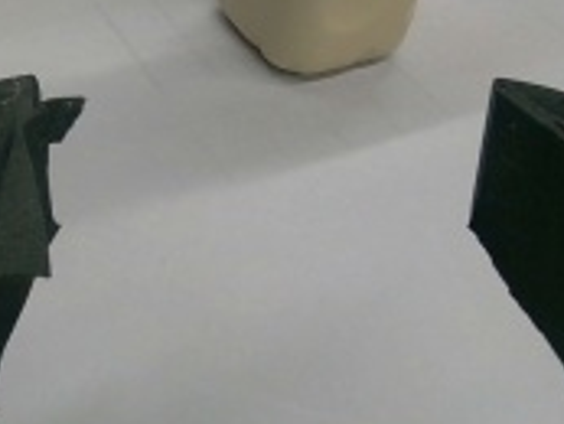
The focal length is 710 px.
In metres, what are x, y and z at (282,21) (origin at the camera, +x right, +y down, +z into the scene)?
(0.000, -0.086, 0.315)

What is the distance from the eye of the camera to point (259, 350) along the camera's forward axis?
23.9cm

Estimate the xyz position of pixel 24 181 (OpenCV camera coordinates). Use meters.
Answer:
(-0.036, -0.004, 0.097)

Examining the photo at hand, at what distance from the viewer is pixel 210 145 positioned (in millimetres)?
300

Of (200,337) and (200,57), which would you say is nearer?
(200,337)

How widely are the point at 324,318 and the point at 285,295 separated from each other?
0.63 inches

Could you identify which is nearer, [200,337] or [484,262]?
[200,337]

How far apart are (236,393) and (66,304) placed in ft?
0.209

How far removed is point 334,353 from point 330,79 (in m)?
0.152

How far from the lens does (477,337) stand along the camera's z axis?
0.260 metres

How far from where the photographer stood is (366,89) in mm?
346

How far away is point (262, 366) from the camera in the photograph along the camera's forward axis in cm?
23.5

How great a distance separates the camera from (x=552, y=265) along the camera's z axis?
0.096 m

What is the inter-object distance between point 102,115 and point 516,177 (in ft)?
0.752

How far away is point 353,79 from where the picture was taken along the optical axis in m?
0.350

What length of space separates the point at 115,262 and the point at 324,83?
0.147m

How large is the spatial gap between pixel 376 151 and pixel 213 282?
10.5 centimetres

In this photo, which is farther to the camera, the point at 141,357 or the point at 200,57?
the point at 200,57

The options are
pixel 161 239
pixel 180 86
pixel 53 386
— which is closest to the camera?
pixel 53 386

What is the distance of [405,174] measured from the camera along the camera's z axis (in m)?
0.311

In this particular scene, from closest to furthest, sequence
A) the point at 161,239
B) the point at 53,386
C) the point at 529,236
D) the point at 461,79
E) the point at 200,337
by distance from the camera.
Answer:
the point at 529,236 < the point at 53,386 < the point at 200,337 < the point at 161,239 < the point at 461,79

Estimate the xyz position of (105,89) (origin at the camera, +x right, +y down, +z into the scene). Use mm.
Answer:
(-79, -55, 311)

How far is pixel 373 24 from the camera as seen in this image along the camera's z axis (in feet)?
1.079
